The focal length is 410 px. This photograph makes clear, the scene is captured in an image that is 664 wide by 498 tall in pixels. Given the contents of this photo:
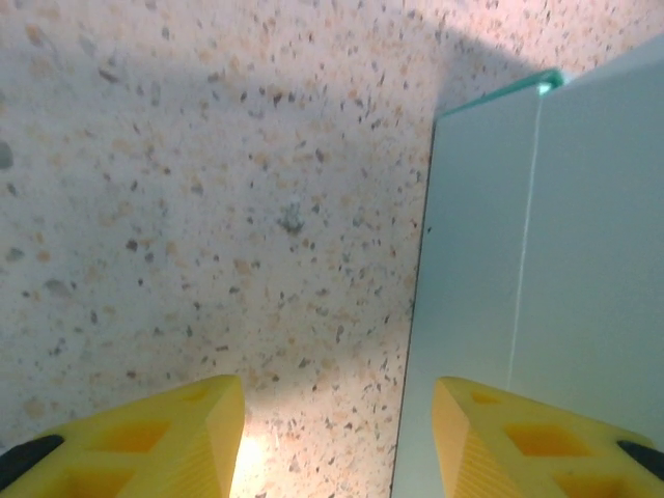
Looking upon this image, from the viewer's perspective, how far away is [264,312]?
0.108 metres

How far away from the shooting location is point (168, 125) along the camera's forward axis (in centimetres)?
9.4

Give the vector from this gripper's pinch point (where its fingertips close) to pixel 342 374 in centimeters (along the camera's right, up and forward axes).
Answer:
(0.2, -0.3, 2.8)

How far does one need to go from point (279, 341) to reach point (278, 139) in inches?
2.16

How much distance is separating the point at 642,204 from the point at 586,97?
0.027 meters

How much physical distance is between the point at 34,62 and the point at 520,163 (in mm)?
110

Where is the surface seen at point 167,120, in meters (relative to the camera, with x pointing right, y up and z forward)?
(-0.039, 0.030, 0.094)

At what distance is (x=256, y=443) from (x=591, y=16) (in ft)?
0.703

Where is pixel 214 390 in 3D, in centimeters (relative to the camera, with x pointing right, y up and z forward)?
(-2.3, -2.8, 8.0)

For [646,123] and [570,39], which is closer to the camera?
[646,123]

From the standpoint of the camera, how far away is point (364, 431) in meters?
0.126

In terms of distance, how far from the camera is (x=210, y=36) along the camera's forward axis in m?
0.098

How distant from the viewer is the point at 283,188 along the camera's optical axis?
10.9 cm

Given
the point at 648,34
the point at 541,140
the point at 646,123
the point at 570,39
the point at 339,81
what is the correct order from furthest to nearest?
the point at 648,34, the point at 570,39, the point at 339,81, the point at 541,140, the point at 646,123

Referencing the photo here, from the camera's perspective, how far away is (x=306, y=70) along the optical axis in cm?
11.1

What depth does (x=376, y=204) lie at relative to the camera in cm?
12.4

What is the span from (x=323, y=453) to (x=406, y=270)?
61mm

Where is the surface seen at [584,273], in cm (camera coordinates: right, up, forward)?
(5.2, -0.5, 8.2)

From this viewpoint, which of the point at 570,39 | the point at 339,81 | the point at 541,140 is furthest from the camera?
the point at 570,39

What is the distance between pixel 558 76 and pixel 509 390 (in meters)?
0.077

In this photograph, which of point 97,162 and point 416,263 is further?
point 416,263

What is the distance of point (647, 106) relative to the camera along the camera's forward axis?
7.5cm

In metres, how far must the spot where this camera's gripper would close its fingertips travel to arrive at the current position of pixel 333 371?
0.027

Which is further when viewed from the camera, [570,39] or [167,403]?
[570,39]

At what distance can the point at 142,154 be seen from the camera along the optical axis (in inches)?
3.63

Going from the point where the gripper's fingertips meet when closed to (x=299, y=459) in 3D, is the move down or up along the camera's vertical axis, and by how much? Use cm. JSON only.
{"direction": "down", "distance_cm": 2.6}

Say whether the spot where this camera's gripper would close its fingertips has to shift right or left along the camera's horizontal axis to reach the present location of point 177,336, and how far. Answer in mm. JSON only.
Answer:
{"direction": "left", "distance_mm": 39}
